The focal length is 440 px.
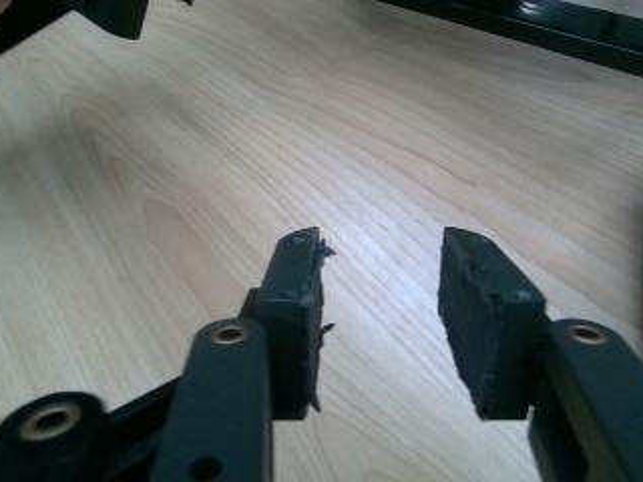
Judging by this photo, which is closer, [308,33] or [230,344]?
[230,344]

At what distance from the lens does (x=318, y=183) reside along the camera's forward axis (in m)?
0.243

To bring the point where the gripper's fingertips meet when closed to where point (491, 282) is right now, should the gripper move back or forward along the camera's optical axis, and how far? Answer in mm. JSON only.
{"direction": "back", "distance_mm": 36}

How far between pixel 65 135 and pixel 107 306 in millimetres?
176

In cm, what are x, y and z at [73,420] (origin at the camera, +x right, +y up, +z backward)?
(-3.2, -2.3, -5.8)

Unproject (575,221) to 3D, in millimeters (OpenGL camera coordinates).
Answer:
(114, 9, -189)

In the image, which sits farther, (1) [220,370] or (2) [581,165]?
(2) [581,165]

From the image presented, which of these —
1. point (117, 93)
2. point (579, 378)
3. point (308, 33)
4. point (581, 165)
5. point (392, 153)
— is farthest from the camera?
point (117, 93)

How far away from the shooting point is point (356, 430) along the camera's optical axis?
16.9 cm

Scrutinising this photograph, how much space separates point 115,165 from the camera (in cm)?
30.5

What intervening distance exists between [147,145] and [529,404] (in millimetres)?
295

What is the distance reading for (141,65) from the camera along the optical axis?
1.211 ft

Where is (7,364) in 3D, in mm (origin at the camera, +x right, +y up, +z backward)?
(-166, -66, -239)

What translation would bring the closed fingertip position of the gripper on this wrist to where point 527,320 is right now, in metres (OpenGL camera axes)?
(0.019, -0.005, 0.041)

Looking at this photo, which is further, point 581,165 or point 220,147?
point 220,147

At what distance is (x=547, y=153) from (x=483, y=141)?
32 millimetres

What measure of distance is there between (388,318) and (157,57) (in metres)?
0.307

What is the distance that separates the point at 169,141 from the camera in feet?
0.990

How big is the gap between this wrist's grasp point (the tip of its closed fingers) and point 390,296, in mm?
87

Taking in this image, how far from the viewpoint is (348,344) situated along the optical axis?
18.9cm

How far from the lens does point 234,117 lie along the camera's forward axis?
0.297 meters

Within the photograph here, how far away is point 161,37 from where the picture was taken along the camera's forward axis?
38.6 cm

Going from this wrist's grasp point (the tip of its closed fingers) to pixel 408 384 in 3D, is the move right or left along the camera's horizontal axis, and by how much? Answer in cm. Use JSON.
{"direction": "right", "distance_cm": 2.0}

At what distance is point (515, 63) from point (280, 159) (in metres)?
0.151

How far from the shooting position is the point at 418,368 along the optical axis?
175 millimetres

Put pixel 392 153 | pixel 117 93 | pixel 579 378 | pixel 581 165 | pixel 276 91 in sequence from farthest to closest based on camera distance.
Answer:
pixel 117 93 → pixel 276 91 → pixel 392 153 → pixel 581 165 → pixel 579 378
